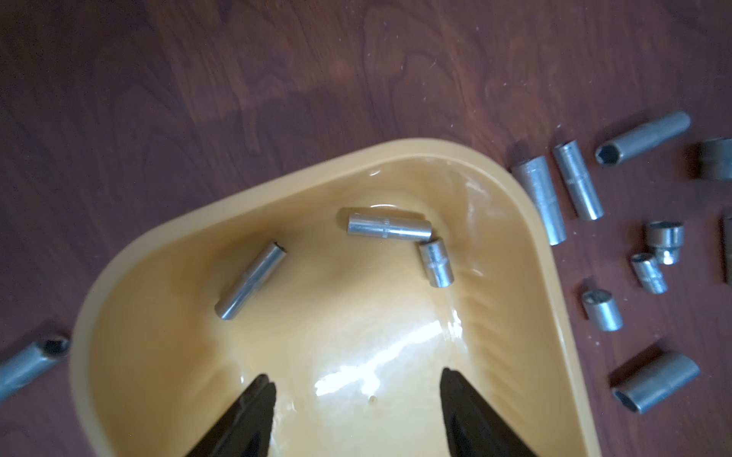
- Working left-to-right across the frame, which of the slim socket @ (x=405, y=229) and the thinner socket @ (x=268, y=259) gets handled last, the slim socket @ (x=405, y=229) or the thinner socket @ (x=268, y=259)?
= the slim socket
- In the camera's view, which direction should the gripper travel to get farther from the thinner socket @ (x=268, y=259), left or right?
= right
